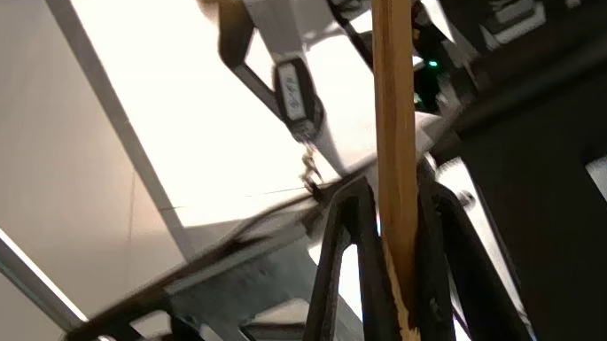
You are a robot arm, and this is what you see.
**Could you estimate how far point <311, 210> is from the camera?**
0.358 m

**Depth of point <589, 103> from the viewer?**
0.307 m

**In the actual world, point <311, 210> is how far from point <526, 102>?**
0.142 m

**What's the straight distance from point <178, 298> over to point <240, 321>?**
0.044 m

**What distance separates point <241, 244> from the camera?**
0.372 m

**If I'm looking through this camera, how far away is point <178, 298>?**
0.388 m

